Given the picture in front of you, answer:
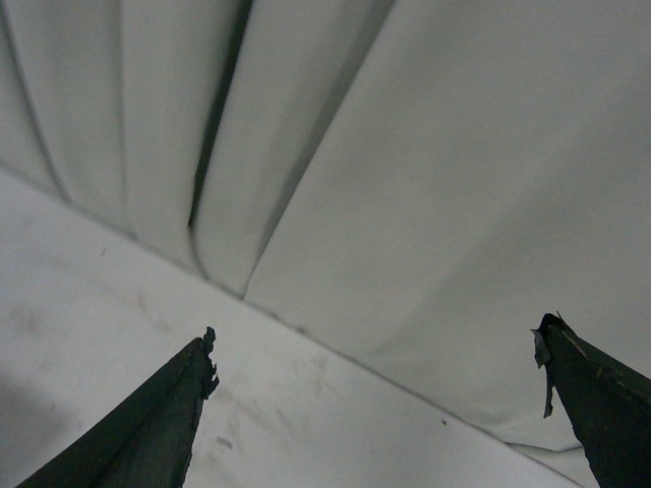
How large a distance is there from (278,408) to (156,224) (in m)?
0.204

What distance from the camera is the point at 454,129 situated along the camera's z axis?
22.0 centimetres

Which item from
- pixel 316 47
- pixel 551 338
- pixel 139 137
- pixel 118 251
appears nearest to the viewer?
pixel 551 338

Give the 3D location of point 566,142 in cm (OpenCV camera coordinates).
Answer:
(12.4, -5.5, 20.7)

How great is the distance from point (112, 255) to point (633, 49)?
0.441 meters

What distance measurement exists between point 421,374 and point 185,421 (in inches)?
13.53

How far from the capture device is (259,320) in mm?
431

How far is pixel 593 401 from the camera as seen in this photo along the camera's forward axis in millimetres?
82

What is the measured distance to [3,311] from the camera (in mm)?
344

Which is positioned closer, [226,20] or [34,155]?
[226,20]

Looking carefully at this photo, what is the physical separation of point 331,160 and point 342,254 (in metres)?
0.084

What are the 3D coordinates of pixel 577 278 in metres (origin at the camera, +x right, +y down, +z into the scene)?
(0.159, 0.018, 0.254)

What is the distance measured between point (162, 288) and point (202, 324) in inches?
2.29

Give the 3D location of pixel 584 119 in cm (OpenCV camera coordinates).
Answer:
(12.7, -6.4, 19.8)

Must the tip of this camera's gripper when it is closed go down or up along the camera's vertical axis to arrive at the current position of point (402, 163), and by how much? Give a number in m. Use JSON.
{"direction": "up", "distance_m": 0.074}

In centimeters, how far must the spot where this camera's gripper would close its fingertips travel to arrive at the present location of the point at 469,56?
16.1

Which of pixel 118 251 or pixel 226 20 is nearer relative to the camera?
pixel 226 20

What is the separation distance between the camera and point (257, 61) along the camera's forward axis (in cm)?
22.5

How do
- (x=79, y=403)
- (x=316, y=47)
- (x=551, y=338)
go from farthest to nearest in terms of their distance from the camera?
(x=79, y=403)
(x=316, y=47)
(x=551, y=338)

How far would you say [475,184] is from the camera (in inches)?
9.36

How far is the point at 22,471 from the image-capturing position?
28.0 centimetres

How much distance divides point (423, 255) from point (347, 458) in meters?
0.210

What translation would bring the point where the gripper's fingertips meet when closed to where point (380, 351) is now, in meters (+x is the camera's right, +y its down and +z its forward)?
(0.046, 0.077, 0.293)

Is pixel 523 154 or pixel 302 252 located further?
pixel 302 252

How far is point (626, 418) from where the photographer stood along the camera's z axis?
74 mm

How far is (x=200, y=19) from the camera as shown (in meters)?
0.219

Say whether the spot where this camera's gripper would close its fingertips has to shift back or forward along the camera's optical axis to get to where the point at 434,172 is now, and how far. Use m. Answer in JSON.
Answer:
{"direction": "forward", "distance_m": 0.139}
